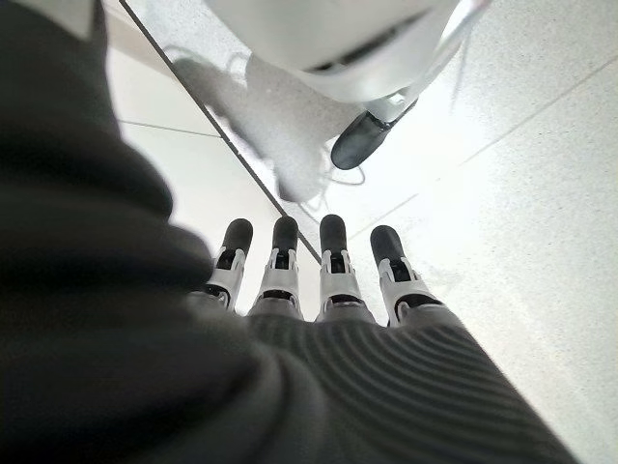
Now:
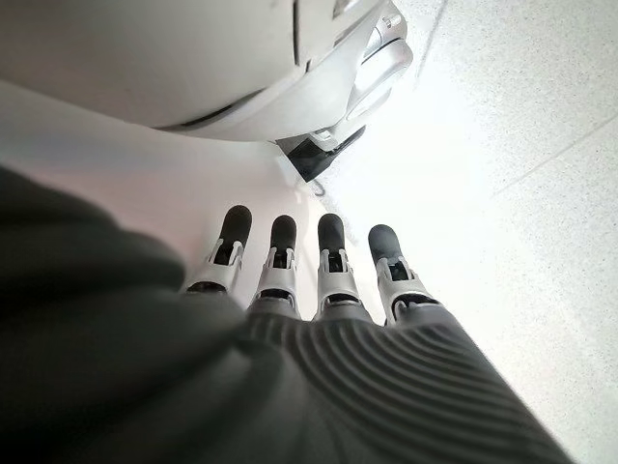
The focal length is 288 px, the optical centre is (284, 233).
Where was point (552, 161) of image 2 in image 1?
[493, 146]
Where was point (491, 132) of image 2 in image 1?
[432, 120]
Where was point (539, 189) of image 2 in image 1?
[480, 175]
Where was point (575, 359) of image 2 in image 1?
[525, 342]
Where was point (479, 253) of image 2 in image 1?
[424, 238]
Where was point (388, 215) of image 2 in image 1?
[338, 202]
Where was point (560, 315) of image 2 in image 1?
[506, 298]
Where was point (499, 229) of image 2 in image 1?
[443, 214]
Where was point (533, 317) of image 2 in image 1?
[479, 300]
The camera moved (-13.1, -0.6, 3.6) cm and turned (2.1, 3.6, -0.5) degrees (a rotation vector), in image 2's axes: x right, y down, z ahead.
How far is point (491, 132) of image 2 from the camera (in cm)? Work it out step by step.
Match in image 1: (432, 120)
Lens distortion: small
With the camera's turn undone = (432, 120) rotated by (-2.1, -3.6, 0.5) degrees = (409, 136)
Shift in x = 409 - 491 = -82 px
Pixels from centre = 409 - 284 = 125 px
Depth = (focal length · move right - pixels from centre · move ahead) / shift = (288 · (-13.1) - 125 · 3.6) / (-82) = (-3772.8 - 450) / (-82) = -4222.8 / (-82) = 51.5 cm
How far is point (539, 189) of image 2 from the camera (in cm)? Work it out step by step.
Match in image 1: (480, 175)
Lens distortion: small
With the camera's turn undone = (480, 175) rotated by (-2.1, -3.6, 0.5) degrees = (454, 190)
Shift in x = 454 - 539 = -85 px
Pixels from centre = 454 - 284 = 170 px
Depth = (focal length · move right - pixels from centre · move ahead) / shift = (288 · (-13.1) - 170 · 3.6) / (-85) = (-3772.8 - 612) / (-85) = -4384.8 / (-85) = 51.6 cm
